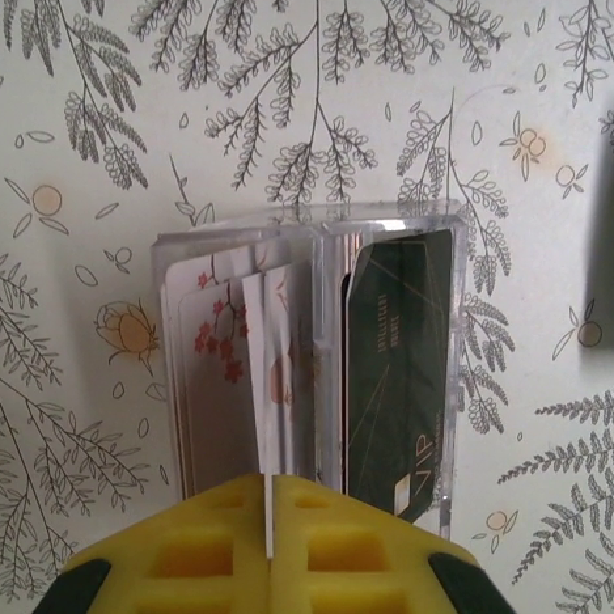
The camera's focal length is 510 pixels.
How far are the tips of the gripper jaws from the dark card at (401, 367)? 5.9 cm
